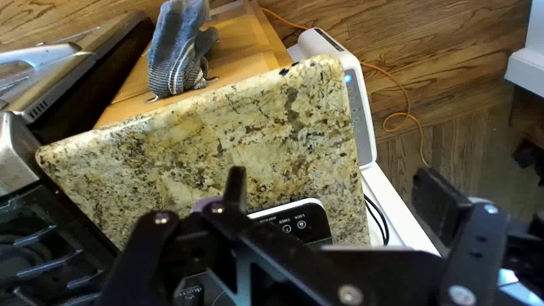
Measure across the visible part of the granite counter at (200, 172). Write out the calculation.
Actual span ≈ 43.0 cm
Edge pixels: (68, 195), (356, 147)
Apparent span = √((356 - 68)² + (195 - 147)²) = 292 px
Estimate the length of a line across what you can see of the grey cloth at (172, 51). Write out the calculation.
Actual span ≈ 11.4 cm
Edge pixels: (148, 51), (208, 51)
Apparent span = 208 - 148 = 60 px
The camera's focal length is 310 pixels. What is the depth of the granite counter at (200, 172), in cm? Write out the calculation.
Depth = focal length × actual span / apparent span = 310 × 43.0 / 292 = 45.7 cm
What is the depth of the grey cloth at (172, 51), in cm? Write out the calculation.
Depth = focal length × actual span / apparent span = 310 × 11.4 / 60 = 58.9 cm
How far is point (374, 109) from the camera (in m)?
1.54
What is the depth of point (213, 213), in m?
0.11
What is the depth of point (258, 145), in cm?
45.1
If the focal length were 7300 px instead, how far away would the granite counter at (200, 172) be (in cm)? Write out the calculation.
Depth = focal length × actual span / apparent span = 7300 × 43.0 / 292 = 1075.0 cm
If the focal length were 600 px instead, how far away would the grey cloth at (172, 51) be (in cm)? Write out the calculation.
Depth = focal length × actual span / apparent span = 600 × 11.4 / 60 = 114.0 cm
